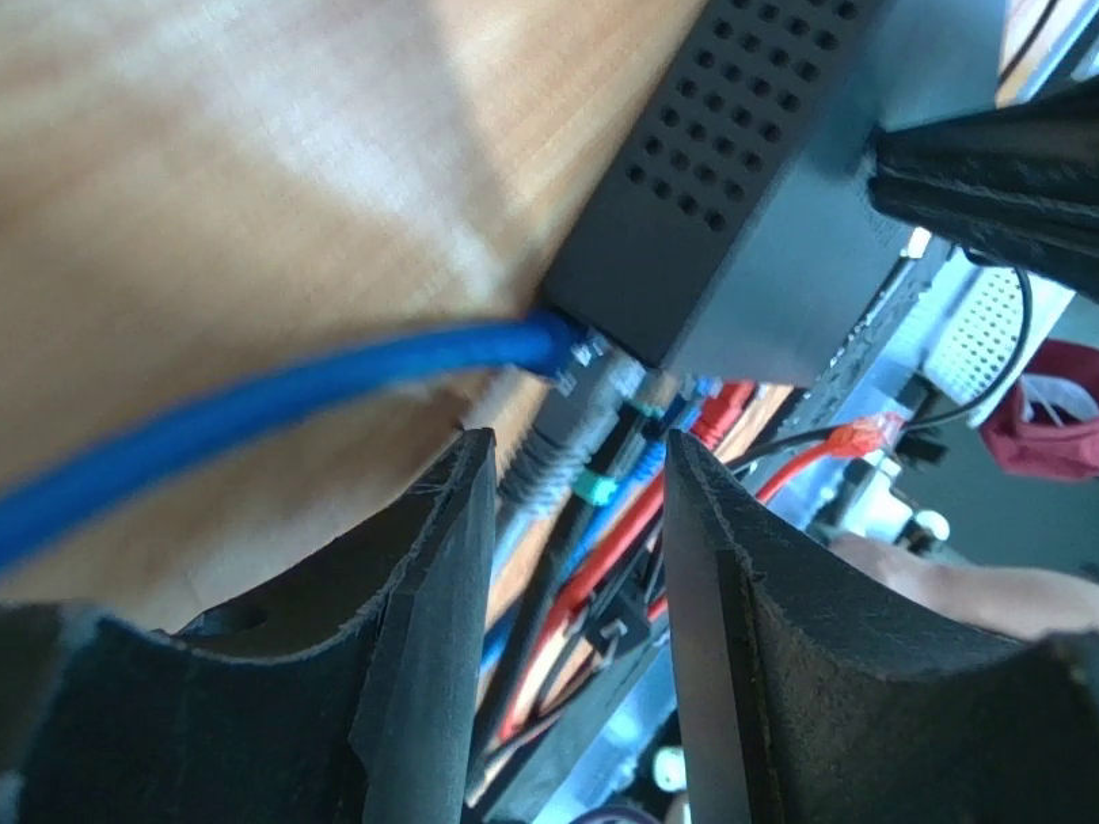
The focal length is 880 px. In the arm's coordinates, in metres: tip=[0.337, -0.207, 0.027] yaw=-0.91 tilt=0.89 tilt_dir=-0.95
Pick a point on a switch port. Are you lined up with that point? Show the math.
Switch port: at (624, 371)
Going straight down, the gripper lands at: (563, 444)
Gap right in the picture ≈ 0.012 m
Gap up in the picture ≈ 0.012 m
Picture right, in the arm's axes = (cos(yaw), sin(yaw)) = (cos(-0.91), sin(-0.91)) = (0.614, -0.790)
Picture up, in the arm's axes = (-sin(yaw), cos(yaw)) = (0.790, 0.614)
Move = gap right * picture right + gap up * picture up = 0.012 * (0.614, -0.790) + 0.012 * (0.790, 0.614) = (0.017, -0.002) m
New position = tip + move = (0.337, -0.207) + (0.017, -0.002) = (0.354, -0.209) m
Distance to move = sqrt(0.017^2 + (-0.002)^2) = 0.017 m
Lined up (within 0.02 m)? 0.017 < 0.02, so yes
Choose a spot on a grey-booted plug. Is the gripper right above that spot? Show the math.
Grey-booted plug: at (543, 452)
Going straight down, the gripper lands at: (563, 444)
Gap right in the picture ≈ -0.002 m
Gap up in the picture ≈ -0.002 m
Picture right, in the arm's axes = (cos(yaw), sin(yaw)) = (cos(-0.91), sin(-0.91)) = (0.614, -0.790)
Picture up, in the arm's axes = (-sin(yaw), cos(yaw)) = (0.790, 0.614)
Move = gap right * picture right + gap up * picture up = -0.002 * (0.614, -0.790) + (-0.002) * (0.790, 0.614) = (-0.003, 0.000) m
New position = tip + move = (0.337, -0.207) + (-0.003, 0.000) = (0.334, -0.207) m
Distance to move = sqrt((-0.003)^2 + 0.000^2) = 0.003 m
Lined up (within 0.02 m)? 0.003 < 0.02, so yes
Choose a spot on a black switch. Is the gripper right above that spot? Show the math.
Black switch: at (764, 113)
Going straight down, the gripper lands at: (563, 444)
Gap right in the picture ≈ 0.040 m
Gap up in the picture ≈ 0.049 m
Picture right, in the arm's axes = (cos(yaw), sin(yaw)) = (cos(-0.91), sin(-0.91)) = (0.614, -0.790)
Picture up, in the arm's axes = (-sin(yaw), cos(yaw)) = (0.790, 0.614)
Move = gap right * picture right + gap up * picture up = 0.040 * (0.614, -0.790) + 0.049 * (0.790, 0.614) = (0.063, -0.002) m
New position = tip + move = (0.337, -0.207) + (0.063, -0.002) = (0.400, -0.209) m
Distance to move = sqrt(0.063^2 + (-0.002)^2) = 0.063 m
Lined up (within 0.02 m)? 0.063 >= 0.02, so no
